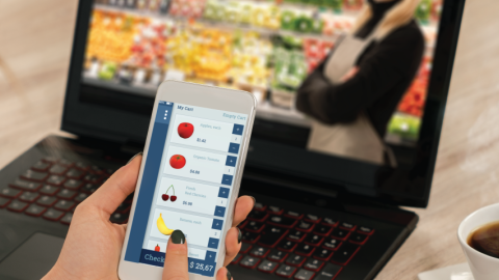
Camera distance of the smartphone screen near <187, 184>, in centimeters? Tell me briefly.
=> The camera sees the smartphone screen near <187, 184> at a depth of 44.0cm.
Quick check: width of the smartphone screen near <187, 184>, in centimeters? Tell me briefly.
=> The smartphone screen near <187, 184> is approximately 5.8cm in width.
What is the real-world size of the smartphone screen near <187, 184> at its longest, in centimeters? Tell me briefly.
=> The overall length of the smartphone screen near <187, 184> works out to 10.4cm.
